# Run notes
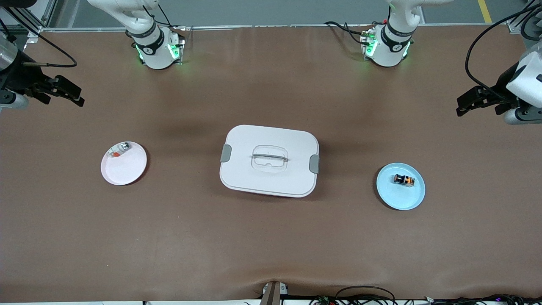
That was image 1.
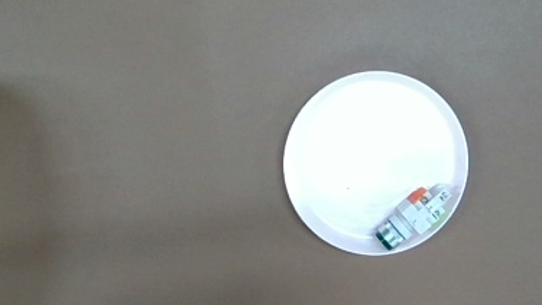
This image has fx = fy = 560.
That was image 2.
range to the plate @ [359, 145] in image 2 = 57.1 cm.
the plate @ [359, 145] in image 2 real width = 18.8 cm.
